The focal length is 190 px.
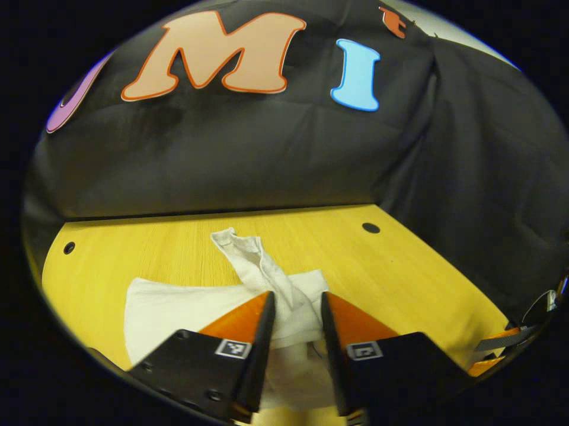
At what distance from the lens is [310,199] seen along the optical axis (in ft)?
1.743

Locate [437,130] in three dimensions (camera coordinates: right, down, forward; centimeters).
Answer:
(53.1, -34.4, 44.8)

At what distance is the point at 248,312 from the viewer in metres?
0.110

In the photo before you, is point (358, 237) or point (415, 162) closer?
point (358, 237)

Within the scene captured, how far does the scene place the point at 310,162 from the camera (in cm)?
45.2

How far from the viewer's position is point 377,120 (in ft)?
1.387

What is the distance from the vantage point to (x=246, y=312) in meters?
0.110

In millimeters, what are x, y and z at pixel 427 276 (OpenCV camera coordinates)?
(313, 161, 312)

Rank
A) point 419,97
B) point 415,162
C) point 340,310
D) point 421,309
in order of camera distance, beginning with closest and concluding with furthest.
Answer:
point 340,310, point 421,309, point 419,97, point 415,162

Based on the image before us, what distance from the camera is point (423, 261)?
0.356m

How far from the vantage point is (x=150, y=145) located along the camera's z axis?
29.4 cm

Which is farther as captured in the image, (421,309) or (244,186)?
(244,186)

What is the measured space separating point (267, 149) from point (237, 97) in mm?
150

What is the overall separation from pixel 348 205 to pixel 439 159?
0.400 meters

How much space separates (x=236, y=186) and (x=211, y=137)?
0.477 ft

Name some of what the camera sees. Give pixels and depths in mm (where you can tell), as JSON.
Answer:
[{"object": "yellow wood-grain tabletop", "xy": [428, 278], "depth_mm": 304}, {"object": "pale off-white cloth trousers", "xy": [191, 305]}, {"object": "small square black-and-white marker tag", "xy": [233, 348], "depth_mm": 63}]

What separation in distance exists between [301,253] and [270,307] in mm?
254

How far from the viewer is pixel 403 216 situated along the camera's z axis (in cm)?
64.6
